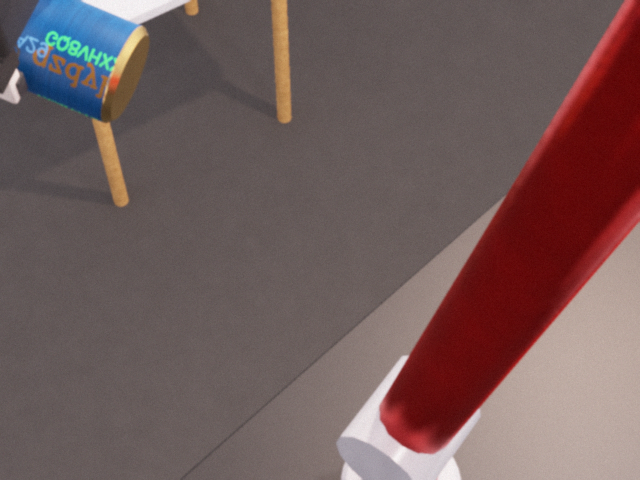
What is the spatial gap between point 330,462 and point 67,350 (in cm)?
115.7

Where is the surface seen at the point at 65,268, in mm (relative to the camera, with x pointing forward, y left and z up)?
(2050, 477, -53)

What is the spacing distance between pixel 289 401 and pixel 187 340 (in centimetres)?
106.4

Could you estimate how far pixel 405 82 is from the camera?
7.587 feet

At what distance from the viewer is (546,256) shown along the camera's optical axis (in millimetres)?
477

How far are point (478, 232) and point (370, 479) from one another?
0.32m

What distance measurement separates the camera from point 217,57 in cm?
235.6

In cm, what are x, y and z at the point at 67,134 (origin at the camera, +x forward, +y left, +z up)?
(223.6, 51.6, 21.6)

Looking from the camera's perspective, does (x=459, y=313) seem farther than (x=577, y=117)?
Yes

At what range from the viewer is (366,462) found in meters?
0.75

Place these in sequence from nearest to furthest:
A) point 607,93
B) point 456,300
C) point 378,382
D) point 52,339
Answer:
1. point 607,93
2. point 456,300
3. point 378,382
4. point 52,339

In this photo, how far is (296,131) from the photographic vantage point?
223.7 cm

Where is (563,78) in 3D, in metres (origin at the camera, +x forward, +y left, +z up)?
(2.317, -0.516, 0.342)

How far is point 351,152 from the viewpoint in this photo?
2.21 metres

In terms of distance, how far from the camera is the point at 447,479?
0.84 metres

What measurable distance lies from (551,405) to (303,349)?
105.9 cm

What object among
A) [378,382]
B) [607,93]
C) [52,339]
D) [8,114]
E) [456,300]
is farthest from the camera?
[8,114]

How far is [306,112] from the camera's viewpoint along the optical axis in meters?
2.27

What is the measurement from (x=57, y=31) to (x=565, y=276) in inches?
13.79

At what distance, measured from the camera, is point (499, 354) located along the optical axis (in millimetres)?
570

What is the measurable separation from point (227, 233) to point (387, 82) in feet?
1.65

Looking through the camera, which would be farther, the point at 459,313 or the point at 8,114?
the point at 8,114

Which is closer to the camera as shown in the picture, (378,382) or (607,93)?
(607,93)
